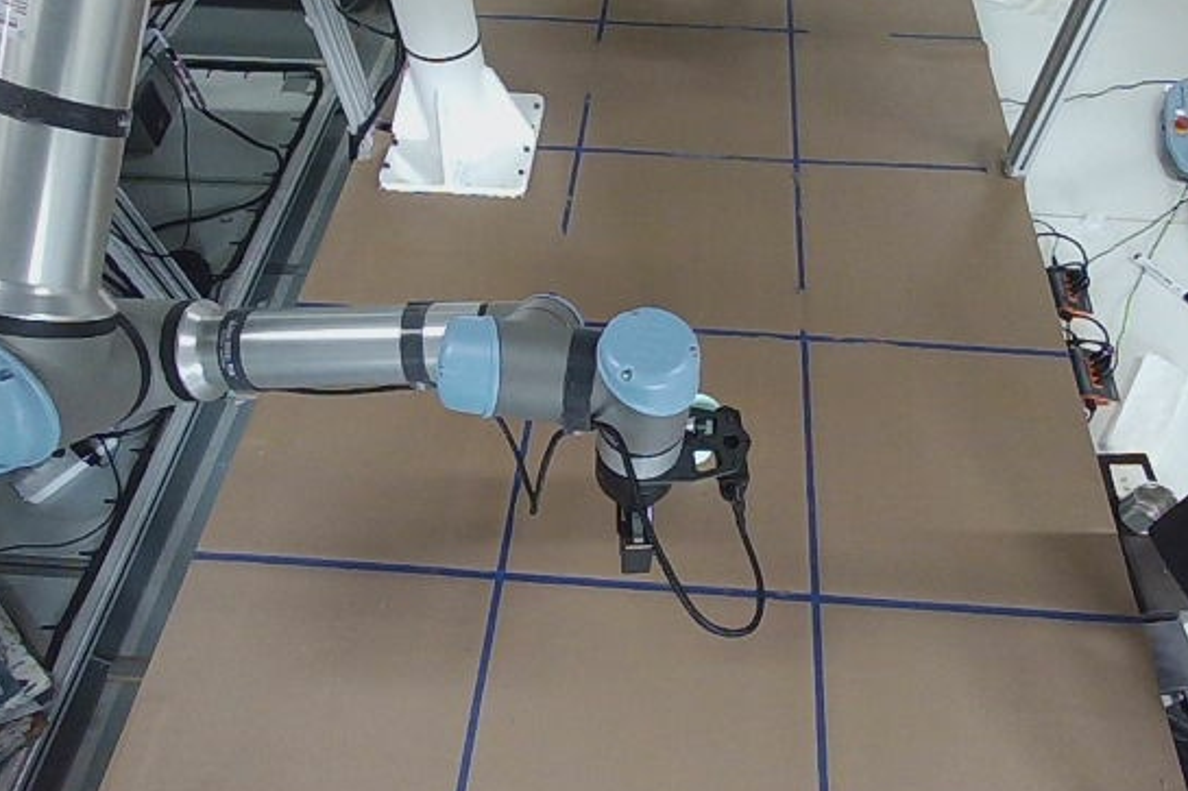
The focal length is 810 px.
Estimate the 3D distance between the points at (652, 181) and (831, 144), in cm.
34.6
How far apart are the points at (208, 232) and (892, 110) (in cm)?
192.8
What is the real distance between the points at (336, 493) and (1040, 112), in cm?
123.4
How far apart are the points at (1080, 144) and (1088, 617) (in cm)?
105.4
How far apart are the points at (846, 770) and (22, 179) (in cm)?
93.9
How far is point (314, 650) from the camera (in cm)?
97.0
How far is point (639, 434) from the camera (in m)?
0.616
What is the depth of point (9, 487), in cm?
187.7
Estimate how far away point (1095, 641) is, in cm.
97.6
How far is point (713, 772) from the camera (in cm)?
89.4
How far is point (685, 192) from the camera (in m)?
1.414
